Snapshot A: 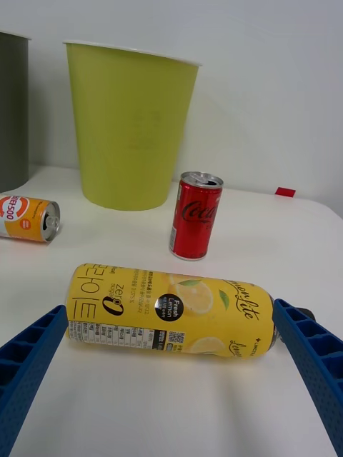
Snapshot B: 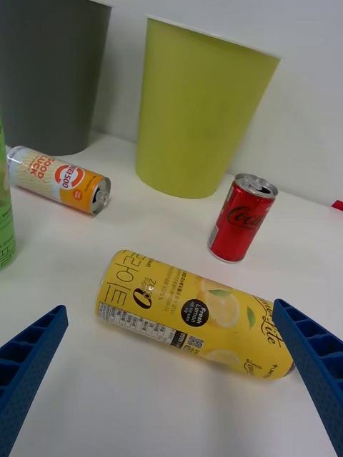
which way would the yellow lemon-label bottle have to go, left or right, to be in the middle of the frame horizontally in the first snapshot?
Right.

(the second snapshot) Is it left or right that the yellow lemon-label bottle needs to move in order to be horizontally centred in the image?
Left.

